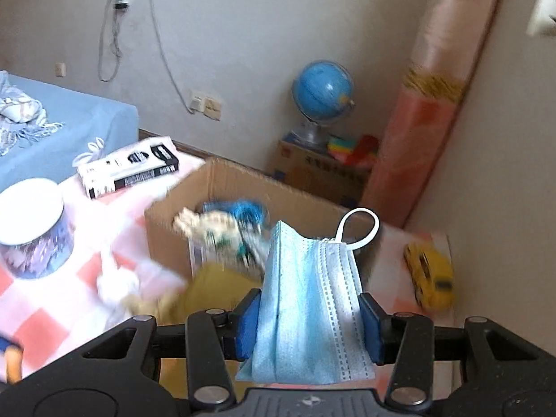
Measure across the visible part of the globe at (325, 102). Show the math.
True span ~ 19.1 cm
Edges: (295, 102), (353, 102)
Span in pixels = 353 - 295 = 58 px
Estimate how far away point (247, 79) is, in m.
1.25
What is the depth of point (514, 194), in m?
0.34
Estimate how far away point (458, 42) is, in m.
0.65
